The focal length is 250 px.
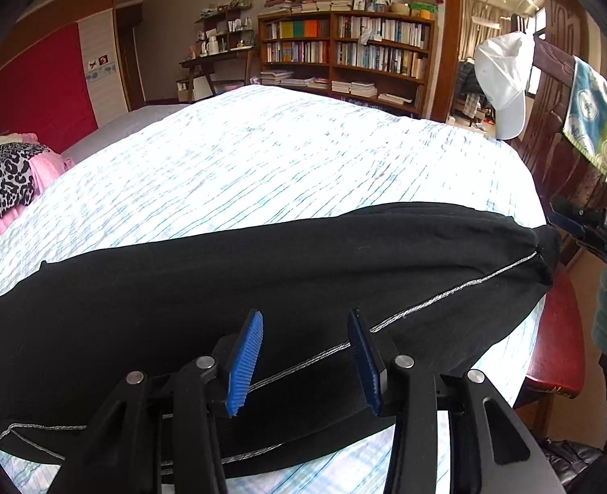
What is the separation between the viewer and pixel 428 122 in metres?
0.446

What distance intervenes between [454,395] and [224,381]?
2.96 inches

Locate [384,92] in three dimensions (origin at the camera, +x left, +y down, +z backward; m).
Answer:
(-0.687, -1.323, -1.730)

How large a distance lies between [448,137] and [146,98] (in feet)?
18.549

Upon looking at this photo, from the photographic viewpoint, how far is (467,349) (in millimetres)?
125

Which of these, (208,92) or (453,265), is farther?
(208,92)

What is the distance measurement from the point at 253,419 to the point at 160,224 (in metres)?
0.246

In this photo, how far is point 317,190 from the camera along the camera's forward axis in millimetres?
290

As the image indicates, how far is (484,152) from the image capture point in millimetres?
336

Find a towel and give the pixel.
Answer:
[597, 119]

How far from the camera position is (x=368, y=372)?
0.246ft

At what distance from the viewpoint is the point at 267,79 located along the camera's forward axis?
2.048m

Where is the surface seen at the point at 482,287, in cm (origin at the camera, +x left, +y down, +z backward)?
(-14.3, 3.2, -15.7)

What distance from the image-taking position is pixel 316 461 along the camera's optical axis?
3.74 inches

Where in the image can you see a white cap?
(504, 83)

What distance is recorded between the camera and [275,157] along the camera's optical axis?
0.359m

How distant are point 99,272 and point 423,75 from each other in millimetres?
2079

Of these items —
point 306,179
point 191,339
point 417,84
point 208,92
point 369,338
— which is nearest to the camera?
point 369,338

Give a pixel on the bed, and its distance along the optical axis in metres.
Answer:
(292, 155), 0.359 metres

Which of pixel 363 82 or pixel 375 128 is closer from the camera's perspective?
pixel 375 128
